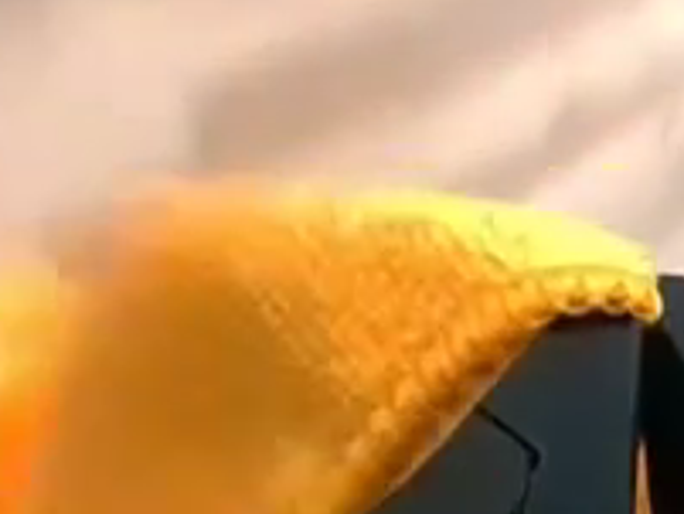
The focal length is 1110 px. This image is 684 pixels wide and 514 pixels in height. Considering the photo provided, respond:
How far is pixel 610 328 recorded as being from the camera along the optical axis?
88 mm

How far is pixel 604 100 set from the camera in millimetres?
405

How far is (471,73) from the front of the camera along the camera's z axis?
1.200 feet

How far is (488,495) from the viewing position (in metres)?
0.065

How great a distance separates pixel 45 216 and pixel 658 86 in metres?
0.258

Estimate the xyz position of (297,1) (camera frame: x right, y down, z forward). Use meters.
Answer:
(-0.013, -0.076, 0.332)

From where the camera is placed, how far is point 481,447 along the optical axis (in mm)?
70

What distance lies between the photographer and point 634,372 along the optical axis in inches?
3.15

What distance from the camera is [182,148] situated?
0.966 feet

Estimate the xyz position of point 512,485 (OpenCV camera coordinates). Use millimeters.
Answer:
(10, 13, 66)

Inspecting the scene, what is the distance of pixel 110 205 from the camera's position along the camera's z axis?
27.9 centimetres

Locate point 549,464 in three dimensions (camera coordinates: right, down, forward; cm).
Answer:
(1.3, 1.3, 6.7)

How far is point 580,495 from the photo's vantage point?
0.064m
